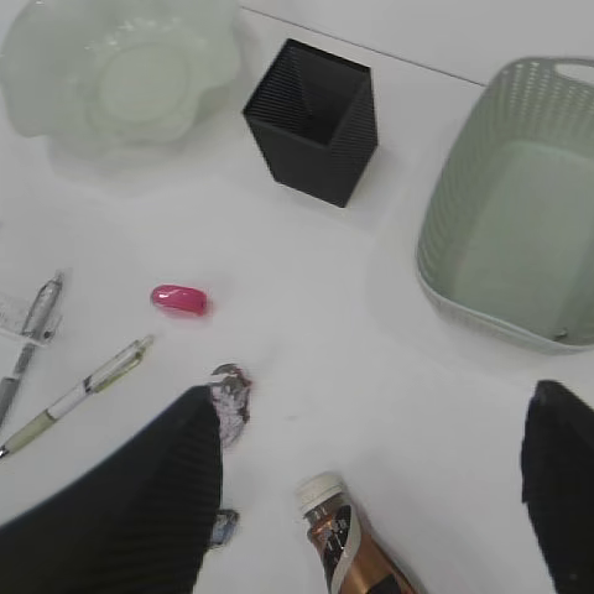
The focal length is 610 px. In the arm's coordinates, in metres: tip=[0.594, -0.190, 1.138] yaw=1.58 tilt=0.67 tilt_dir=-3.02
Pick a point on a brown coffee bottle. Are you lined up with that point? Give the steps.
Brown coffee bottle: at (347, 543)
Spot straight below the gripper: (400, 415)
Error right in the image ≈ -0.036 m
Error up in the image ≈ -0.083 m
Image right, in the arm's axes = (cos(yaw), sin(yaw)) = (cos(1.58), sin(1.58)) = (-0.009, 1.000)
Image up, in the arm's axes = (-sin(yaw), cos(yaw)) = (-1.000, -0.009)
Move = error right × image right + error up × image up = -0.036 × (-0.009, 1.000) + (-0.083) × (-1.000, -0.009) = (0.083, -0.035) m
Goal = tip + move = (0.594, -0.190) + (0.083, -0.035) = (0.677, -0.225) m
Length of the move = √(0.083² + (-0.035)²) = 0.090 m
Lined up (within 0.02 m)? 0.090 ≥ 0.02, so no
